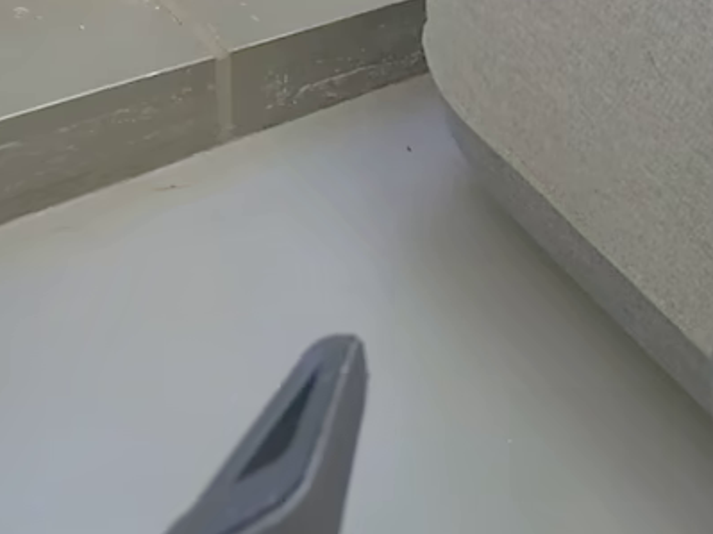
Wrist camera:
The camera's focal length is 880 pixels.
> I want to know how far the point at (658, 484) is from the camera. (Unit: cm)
48.0 cm
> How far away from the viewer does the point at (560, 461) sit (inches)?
19.1 in
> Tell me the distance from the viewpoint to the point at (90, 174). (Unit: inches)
22.6 in
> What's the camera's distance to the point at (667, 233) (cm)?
39.7 cm
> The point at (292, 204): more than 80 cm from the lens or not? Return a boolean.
false
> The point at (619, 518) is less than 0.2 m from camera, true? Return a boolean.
false
